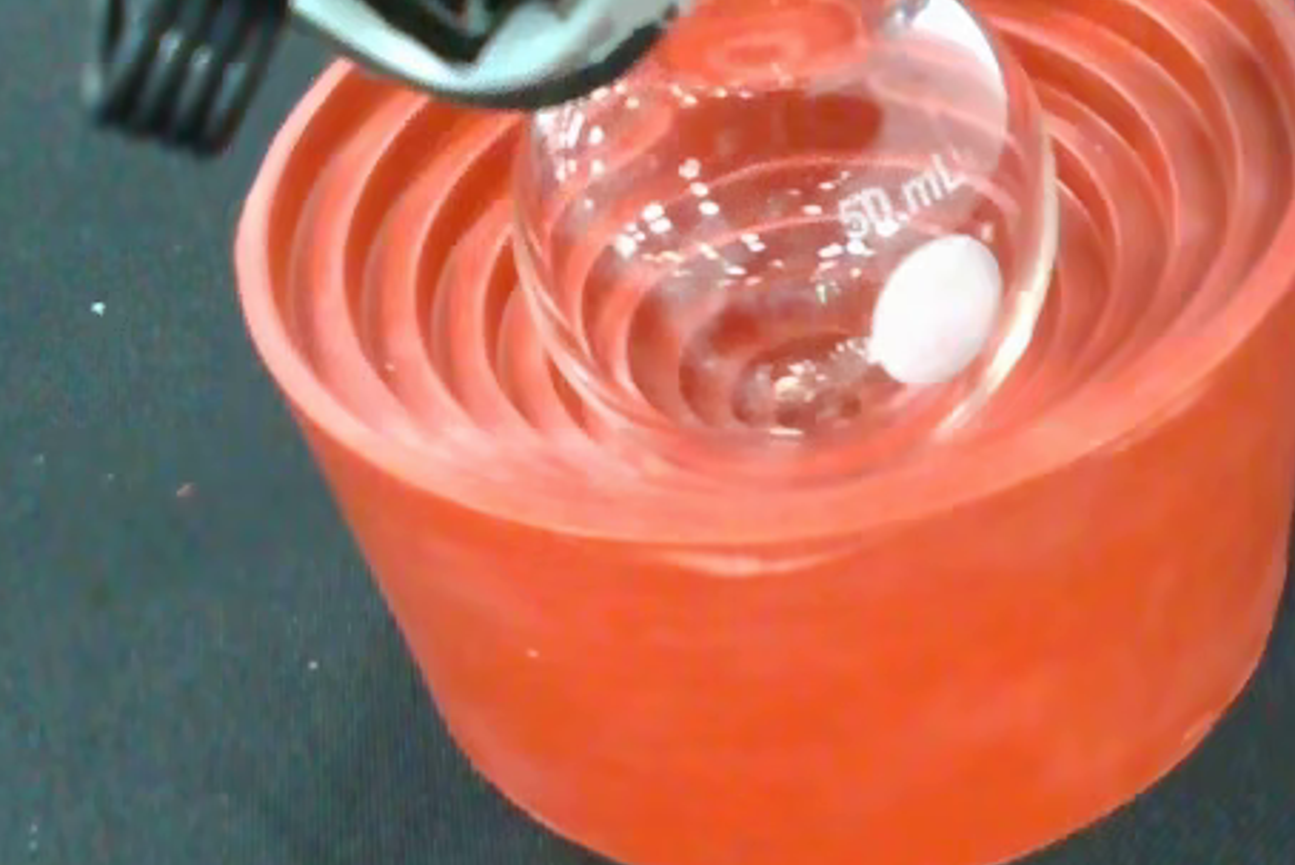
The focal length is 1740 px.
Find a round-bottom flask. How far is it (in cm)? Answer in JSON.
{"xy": [785, 235], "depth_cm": 14.4}
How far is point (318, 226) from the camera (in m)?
0.159
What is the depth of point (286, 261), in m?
0.155
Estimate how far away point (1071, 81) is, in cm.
16.9
